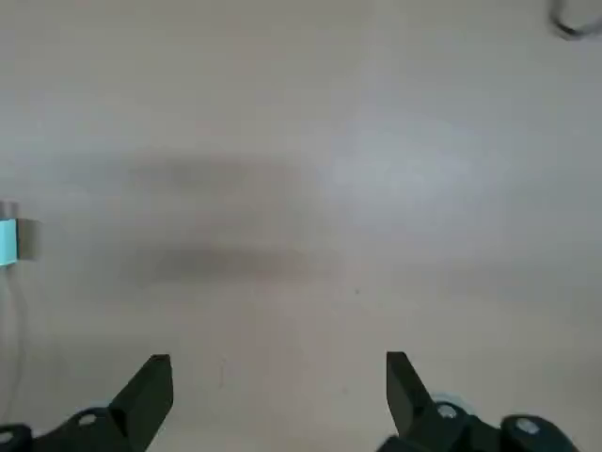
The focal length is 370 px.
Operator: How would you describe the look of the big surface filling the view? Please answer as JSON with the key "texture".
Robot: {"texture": "mostly plain and smooth, with blurry darker patches and a few tiny specks"}
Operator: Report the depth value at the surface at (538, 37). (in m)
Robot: About 0.338 m.
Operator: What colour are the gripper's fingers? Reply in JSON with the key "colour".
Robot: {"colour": "black"}
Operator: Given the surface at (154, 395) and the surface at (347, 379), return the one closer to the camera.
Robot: The surface at (154, 395).
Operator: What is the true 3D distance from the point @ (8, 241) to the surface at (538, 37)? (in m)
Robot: About 0.533 m.
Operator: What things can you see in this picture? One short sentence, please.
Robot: Two gripper fingers, a small object at the left edge, and part of a dark curved thing in the top right corner, over a plain surface.
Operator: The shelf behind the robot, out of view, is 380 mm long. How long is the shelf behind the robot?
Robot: 380 mm long
